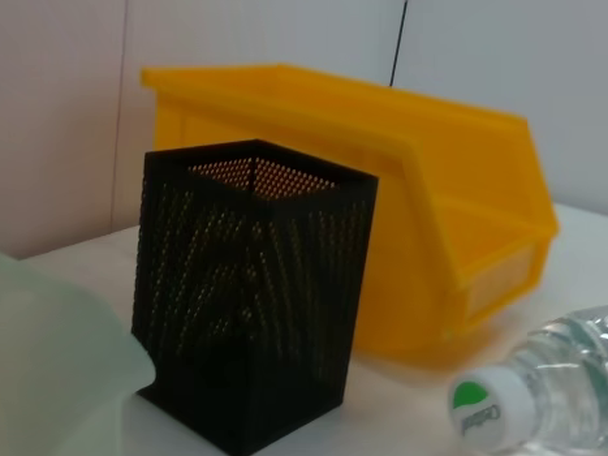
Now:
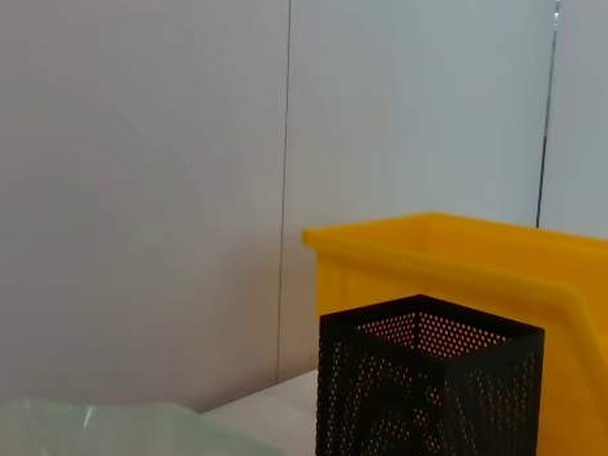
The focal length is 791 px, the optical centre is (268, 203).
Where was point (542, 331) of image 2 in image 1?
[375, 179]
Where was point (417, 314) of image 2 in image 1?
[253, 160]
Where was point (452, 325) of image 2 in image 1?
[288, 171]
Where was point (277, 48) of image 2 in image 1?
out of view
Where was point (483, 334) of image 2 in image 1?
[318, 181]
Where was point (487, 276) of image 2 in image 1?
[329, 124]
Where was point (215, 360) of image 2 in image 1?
[40, 205]
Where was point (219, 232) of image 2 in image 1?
[46, 64]
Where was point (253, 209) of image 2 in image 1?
[87, 42]
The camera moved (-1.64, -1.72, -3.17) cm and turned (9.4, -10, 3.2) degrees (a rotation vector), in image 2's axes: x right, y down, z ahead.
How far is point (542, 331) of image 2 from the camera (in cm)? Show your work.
Match in image 1: (375, 179)
Lens distortion: small
Without the rotation = (375, 179) rotated by (-9.4, 10, -3.2) degrees = (524, 301)
Parallax in y = 301 - 331 = -30 px
Pixels from centre = 301 - 203 = 98 px
Depth = (focal length * move down - pixels from centre * move ahead) / parallax = (791 * (-1.72) - 98 * (-3.17)) / (-30) = (-1360.52 - (-310.66)) / (-30) = -1049.86 / (-30) = 35.0 cm
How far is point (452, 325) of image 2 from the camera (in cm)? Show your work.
Match in image 1: (288, 171)
Lens distortion: small
Without the rotation = (288, 171) rotated by (-9.4, 10, -3.2) degrees = (431, 297)
Parallax in y = 297 - 325 = -28 px
Pixels from centre = 297 - 203 = 94 px
Depth = (focal length * move down - pixels from centre * move ahead) / parallax = (791 * (-1.72) - 94 * (-3.17)) / (-28) = (-1360.52 - (-297.98)) / (-28) = -1062.54 / (-28) = 37.9 cm
